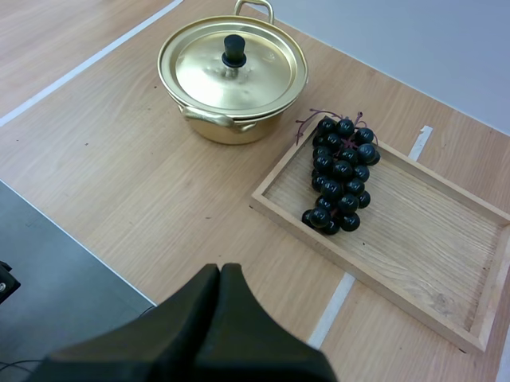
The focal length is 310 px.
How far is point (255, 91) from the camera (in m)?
0.336
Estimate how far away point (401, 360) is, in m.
0.290
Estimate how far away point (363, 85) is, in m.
0.458
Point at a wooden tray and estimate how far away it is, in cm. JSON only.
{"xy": [429, 247], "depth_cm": 33.7}
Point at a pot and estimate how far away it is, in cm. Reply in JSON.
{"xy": [233, 71], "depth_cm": 34.3}
